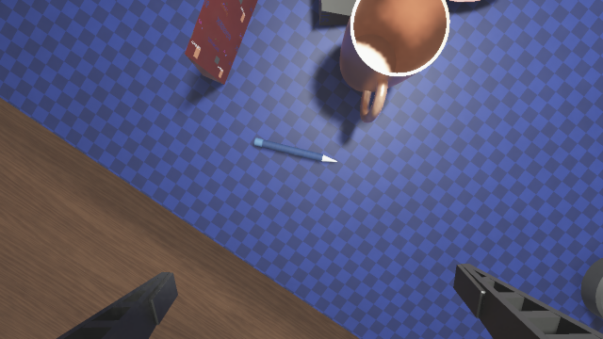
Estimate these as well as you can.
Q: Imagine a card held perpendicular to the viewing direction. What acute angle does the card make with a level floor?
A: 6°
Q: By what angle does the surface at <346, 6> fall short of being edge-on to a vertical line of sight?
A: 68°
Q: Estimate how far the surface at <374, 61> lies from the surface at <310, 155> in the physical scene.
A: 14 cm
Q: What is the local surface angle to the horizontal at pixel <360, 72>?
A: 89°
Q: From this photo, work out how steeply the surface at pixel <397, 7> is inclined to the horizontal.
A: 88°
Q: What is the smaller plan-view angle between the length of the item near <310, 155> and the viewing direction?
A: 75°
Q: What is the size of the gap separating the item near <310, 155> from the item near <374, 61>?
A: 6 cm
